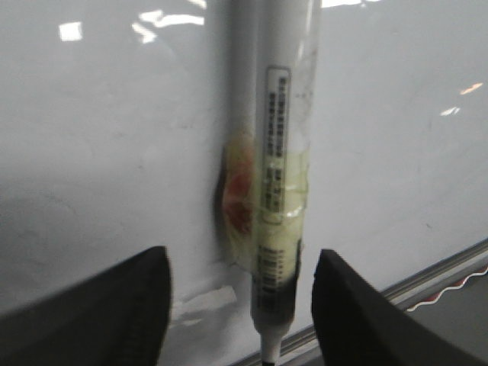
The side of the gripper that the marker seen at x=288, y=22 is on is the right.
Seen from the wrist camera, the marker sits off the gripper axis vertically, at 73 millimetres up.
